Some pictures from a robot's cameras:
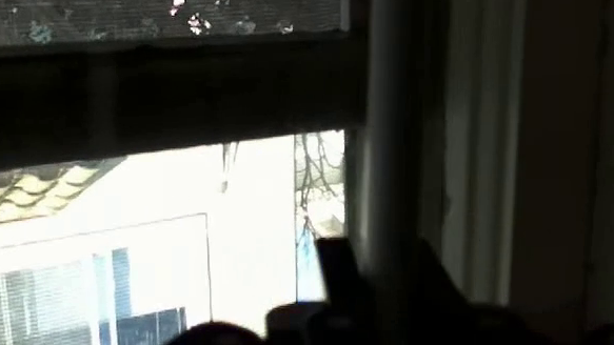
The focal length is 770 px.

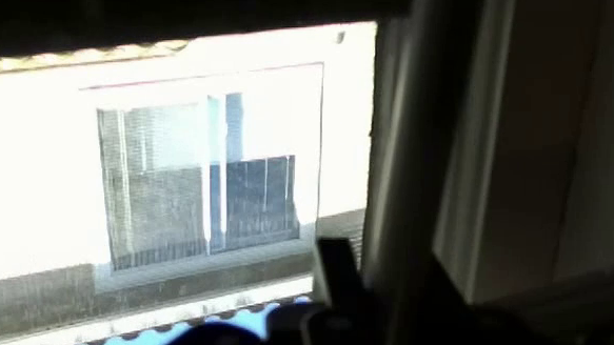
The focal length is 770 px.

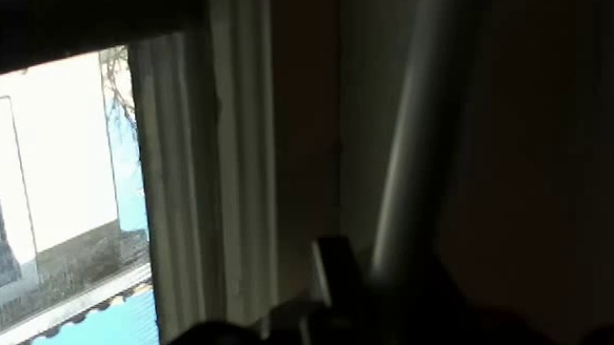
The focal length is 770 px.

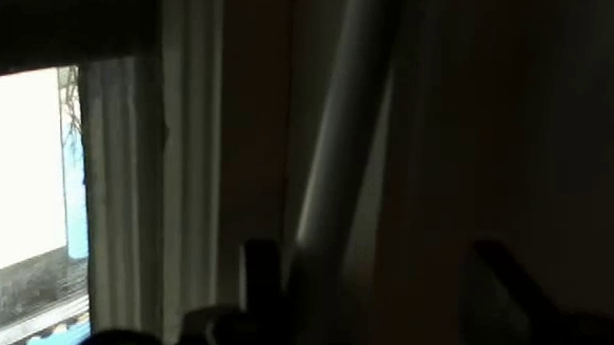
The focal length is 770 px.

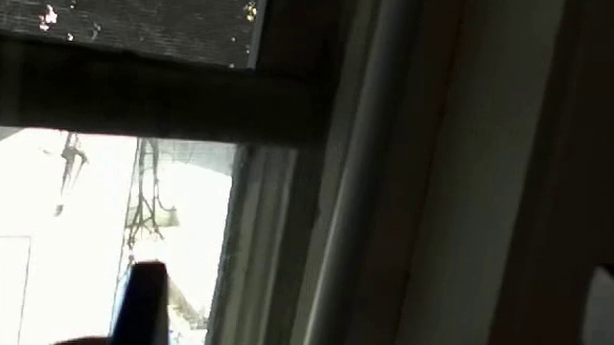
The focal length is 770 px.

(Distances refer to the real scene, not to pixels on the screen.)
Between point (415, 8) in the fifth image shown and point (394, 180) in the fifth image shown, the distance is 7.0 centimetres.
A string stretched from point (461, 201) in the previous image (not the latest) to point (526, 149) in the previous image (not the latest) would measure 4.0 centimetres.
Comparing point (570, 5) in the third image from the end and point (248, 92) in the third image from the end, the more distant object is point (570, 5) in the third image from the end.
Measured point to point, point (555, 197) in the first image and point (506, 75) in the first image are 4.4 centimetres apart.
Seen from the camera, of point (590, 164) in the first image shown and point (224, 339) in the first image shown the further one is point (590, 164) in the first image shown.
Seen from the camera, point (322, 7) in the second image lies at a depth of 26.8 centimetres.
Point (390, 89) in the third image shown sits 29.2 centimetres from the camera.
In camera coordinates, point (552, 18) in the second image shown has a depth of 27.4 centimetres.
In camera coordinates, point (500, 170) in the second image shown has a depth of 28.9 centimetres.
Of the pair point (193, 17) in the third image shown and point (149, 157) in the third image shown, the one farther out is point (149, 157) in the third image shown.
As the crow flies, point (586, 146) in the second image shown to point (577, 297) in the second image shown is 5.6 centimetres.
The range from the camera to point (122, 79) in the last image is 25.8 centimetres.
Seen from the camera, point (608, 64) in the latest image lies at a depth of 33.8 centimetres.
